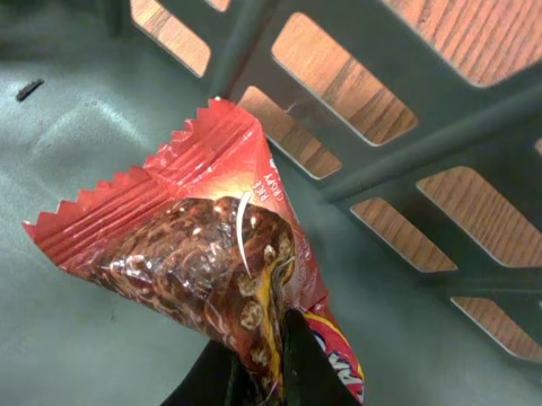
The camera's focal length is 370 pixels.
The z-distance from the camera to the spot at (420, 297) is 10.7 centimeters.
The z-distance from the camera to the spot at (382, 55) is 5.4 centimeters.
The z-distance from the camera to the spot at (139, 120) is 9.5 centimeters.
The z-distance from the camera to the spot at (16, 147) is 8.7 centimeters.
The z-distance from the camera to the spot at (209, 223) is 7.3 centimeters.
